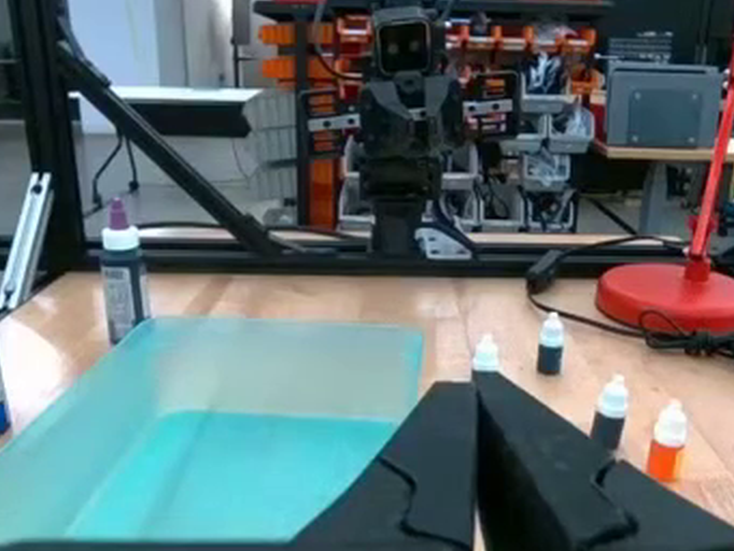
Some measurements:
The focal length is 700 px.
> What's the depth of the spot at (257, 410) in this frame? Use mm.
477 mm
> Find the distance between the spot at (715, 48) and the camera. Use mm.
3969 mm
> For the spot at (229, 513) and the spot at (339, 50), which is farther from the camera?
the spot at (339, 50)
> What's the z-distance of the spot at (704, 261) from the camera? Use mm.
648 mm
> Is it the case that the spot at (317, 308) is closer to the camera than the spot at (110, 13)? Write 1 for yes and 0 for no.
1
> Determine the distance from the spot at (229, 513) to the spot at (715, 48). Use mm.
4425 mm
